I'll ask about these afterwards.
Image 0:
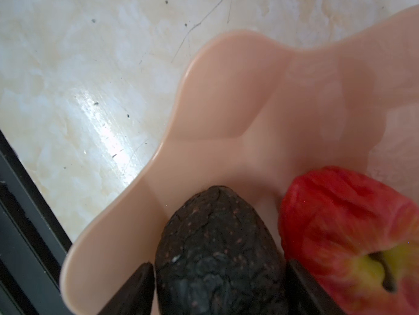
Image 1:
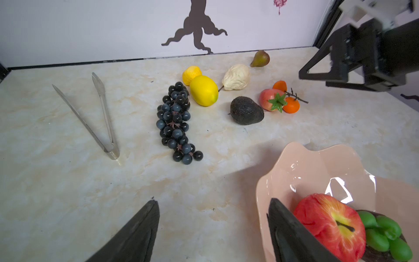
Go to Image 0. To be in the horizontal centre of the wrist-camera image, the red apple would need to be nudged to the left.
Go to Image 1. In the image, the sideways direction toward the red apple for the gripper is right.
